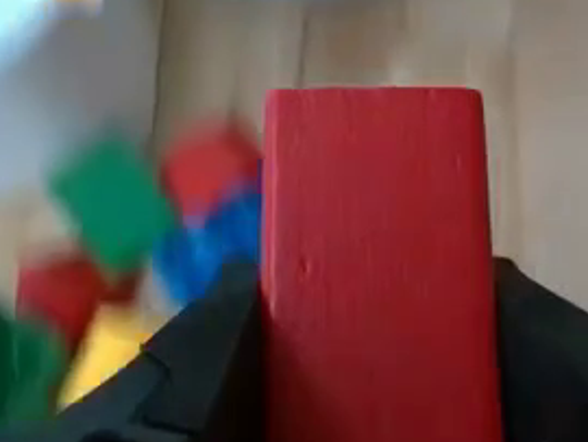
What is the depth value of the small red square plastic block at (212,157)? 243 mm
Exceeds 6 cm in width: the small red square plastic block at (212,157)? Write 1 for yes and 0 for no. 0
